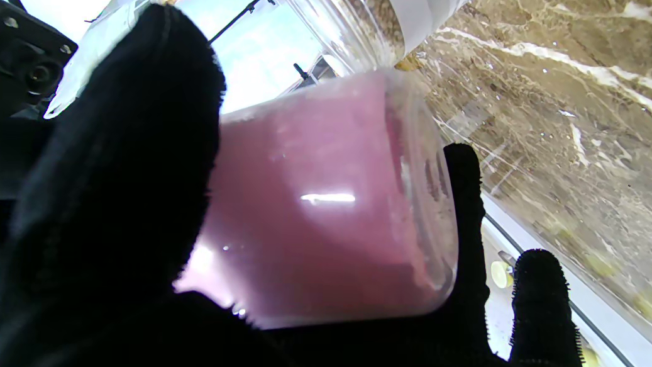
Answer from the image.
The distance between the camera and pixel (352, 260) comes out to 8.1 centimetres.
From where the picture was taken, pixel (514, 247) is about 59.4 centimetres away.
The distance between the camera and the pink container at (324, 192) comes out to 7.9 centimetres.
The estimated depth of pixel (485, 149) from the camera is 35.9 centimetres.
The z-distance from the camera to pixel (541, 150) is 25.2 centimetres.
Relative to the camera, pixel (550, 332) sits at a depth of 12.0 centimetres.
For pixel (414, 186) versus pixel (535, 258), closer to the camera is pixel (414, 186).
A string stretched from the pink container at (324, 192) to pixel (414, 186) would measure 2.1 centimetres.
